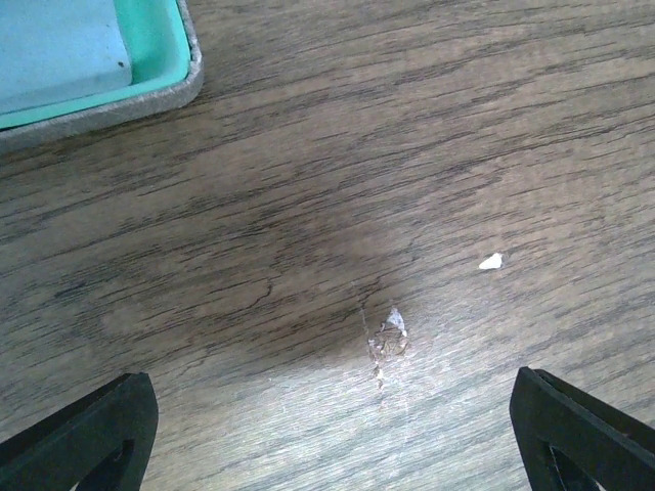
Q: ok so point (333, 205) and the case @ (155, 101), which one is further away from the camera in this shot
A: point (333, 205)
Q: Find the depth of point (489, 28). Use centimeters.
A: 12.3cm
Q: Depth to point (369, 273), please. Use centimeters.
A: 12.3cm
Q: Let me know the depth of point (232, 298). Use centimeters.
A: 11.6cm
